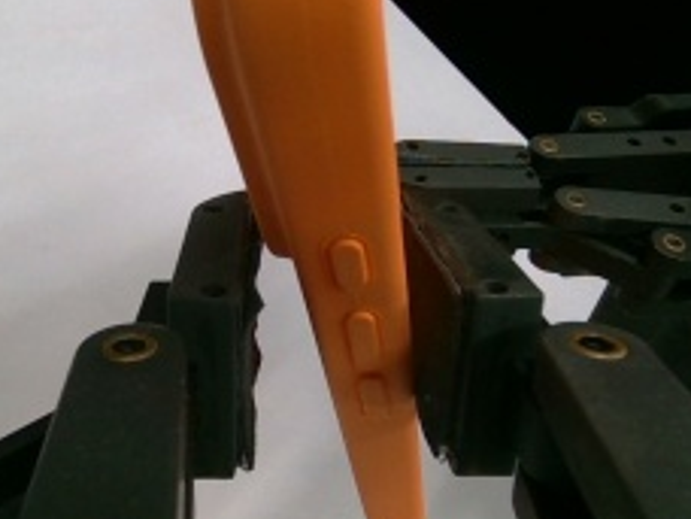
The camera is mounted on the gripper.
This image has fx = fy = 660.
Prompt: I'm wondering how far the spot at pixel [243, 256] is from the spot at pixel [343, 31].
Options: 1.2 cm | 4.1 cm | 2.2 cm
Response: 4.1 cm

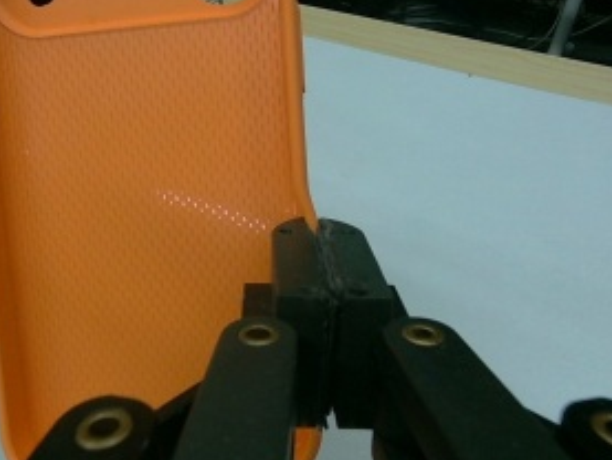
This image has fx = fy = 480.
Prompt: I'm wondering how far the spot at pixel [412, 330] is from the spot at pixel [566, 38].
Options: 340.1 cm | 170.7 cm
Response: 170.7 cm

